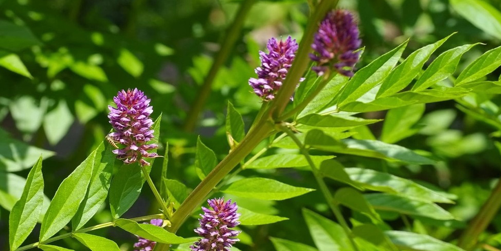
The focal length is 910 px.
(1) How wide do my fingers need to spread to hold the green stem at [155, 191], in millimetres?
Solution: Around 3 mm.
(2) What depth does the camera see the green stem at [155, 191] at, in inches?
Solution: Around 20.3 in.
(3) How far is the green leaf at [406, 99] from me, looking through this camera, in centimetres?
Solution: Around 51.6 cm.
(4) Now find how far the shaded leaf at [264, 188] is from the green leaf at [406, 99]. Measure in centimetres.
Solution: Around 11.6 cm.
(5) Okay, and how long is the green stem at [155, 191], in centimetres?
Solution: Around 3.2 cm.
